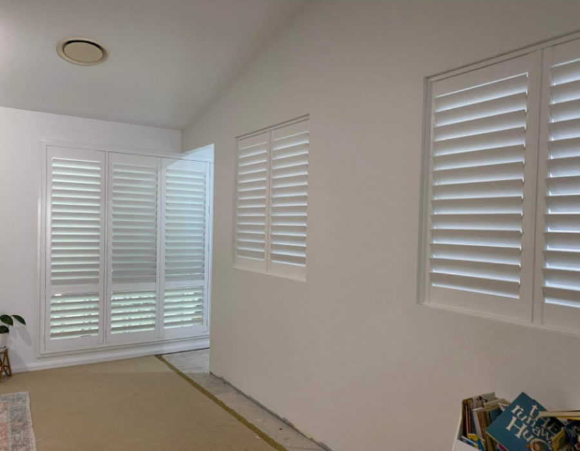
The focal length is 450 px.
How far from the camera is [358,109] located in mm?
2428

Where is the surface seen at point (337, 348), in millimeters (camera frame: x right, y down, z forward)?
(263, 682, 2525)

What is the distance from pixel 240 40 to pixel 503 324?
2.39m

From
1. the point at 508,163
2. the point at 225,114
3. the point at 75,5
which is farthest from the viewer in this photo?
the point at 225,114

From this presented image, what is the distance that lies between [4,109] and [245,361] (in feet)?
9.23

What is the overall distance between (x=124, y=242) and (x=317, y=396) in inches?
96.4

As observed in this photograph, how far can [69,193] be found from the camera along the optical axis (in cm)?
396

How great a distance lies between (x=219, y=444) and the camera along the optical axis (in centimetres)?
266

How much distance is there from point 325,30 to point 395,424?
2.18 metres

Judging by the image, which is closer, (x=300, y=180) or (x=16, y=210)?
(x=300, y=180)

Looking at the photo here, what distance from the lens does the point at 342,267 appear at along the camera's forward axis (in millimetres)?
2498

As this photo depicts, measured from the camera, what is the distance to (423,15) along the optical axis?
209cm

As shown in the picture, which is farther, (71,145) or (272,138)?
(71,145)

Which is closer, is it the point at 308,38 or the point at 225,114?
the point at 308,38

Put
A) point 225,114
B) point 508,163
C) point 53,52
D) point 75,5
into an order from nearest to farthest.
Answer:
point 508,163 → point 75,5 → point 53,52 → point 225,114

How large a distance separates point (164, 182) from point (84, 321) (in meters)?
1.46

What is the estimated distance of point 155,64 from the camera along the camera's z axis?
3242 mm

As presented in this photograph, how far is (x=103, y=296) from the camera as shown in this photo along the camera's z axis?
4113mm

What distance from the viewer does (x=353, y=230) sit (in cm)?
243

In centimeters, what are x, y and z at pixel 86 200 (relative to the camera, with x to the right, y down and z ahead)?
(-181, -22, 404)

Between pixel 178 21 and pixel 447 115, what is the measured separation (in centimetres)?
174

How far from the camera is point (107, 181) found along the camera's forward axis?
4117 mm

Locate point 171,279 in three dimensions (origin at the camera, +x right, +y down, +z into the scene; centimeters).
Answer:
(-117, 53, 446)
